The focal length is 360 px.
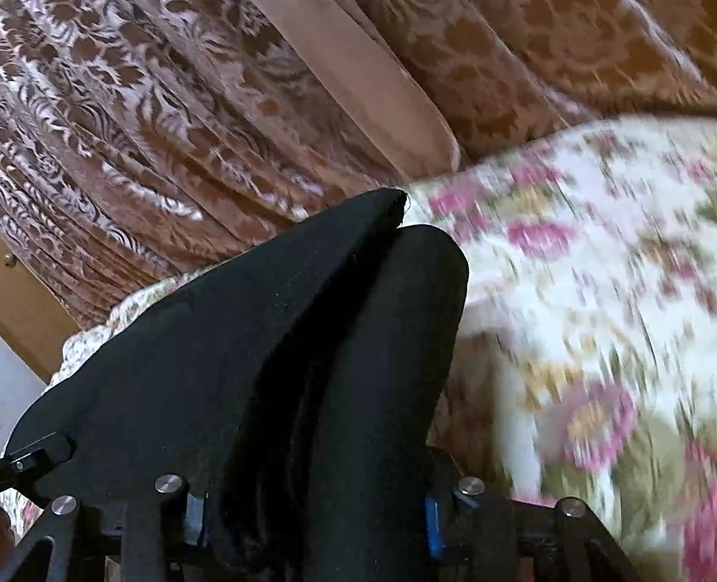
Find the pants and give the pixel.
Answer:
(267, 353)

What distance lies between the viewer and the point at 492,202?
364 mm

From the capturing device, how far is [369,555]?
0.222 feet

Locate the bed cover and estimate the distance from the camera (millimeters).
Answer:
(621, 318), 189 millimeters

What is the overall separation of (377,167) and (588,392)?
1.504 feet

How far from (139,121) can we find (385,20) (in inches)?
16.11

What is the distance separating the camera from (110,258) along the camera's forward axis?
712 mm

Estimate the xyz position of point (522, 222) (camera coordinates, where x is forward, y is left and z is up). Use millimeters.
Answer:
(316, -156, 66)

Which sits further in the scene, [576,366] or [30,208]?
[30,208]

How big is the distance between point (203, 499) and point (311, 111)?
0.547 meters

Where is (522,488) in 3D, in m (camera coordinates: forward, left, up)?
(0.146, -0.083, -0.093)

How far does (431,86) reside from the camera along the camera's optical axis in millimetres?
428

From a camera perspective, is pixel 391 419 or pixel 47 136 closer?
pixel 391 419

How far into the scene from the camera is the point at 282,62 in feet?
1.528

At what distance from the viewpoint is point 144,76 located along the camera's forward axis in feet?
1.423

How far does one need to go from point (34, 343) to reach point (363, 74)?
178.2 cm

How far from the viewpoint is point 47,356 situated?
1.240m

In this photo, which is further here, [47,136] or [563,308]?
[47,136]

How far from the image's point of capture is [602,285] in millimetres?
216
